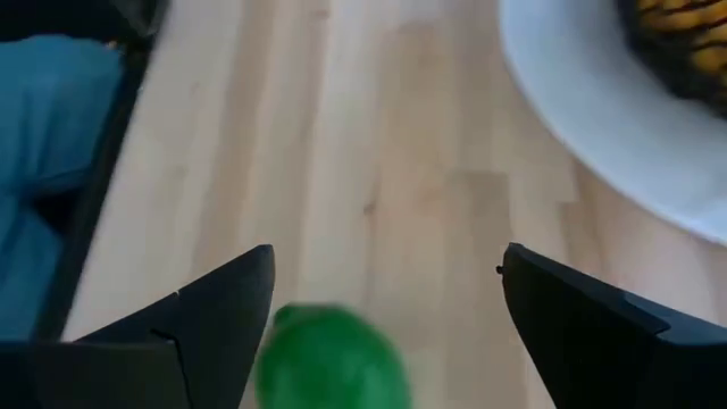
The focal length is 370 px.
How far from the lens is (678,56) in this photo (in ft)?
0.75

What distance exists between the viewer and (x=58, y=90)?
0.28 m

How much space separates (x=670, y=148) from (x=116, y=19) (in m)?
0.39

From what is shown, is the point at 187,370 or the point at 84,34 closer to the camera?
the point at 187,370

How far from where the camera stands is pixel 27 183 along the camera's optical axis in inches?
10.30

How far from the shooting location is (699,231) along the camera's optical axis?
0.22m

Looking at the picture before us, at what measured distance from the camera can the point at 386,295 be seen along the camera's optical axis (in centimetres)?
21.8

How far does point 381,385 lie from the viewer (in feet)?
0.52

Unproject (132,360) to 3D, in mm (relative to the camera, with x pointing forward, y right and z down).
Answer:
(50, -31, 21)

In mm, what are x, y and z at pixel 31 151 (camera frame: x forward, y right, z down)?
(269, -243, -40)

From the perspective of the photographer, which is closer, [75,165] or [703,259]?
[703,259]

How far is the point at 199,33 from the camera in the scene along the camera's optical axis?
0.978 feet

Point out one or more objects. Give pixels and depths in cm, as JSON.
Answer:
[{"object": "green fruit", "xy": [329, 358], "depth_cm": 15.8}]

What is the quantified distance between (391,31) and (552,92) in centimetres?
12.8

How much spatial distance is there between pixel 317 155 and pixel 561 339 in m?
0.20

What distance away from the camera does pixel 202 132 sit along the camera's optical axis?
265 mm

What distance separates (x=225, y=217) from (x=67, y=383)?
0.21 metres

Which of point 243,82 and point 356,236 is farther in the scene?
point 243,82
